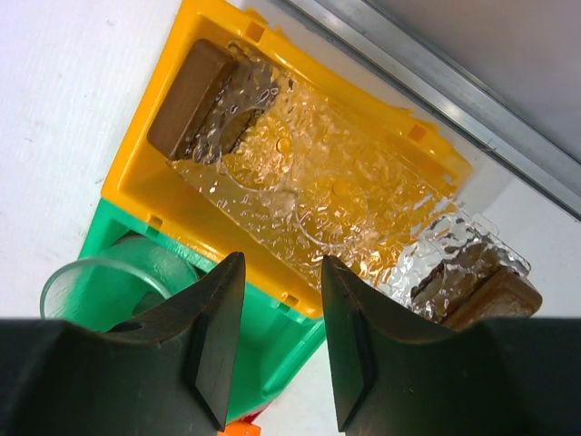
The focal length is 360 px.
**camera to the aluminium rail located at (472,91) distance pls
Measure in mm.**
Approximately 275 mm.

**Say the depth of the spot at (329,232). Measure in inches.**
Approximately 7.0 in.

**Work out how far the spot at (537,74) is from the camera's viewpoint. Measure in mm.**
Approximately 249 mm.

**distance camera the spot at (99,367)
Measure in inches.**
Approximately 1.6 in.

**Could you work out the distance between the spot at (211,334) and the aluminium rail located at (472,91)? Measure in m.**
Approximately 0.279 m.

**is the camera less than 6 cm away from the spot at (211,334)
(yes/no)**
No.

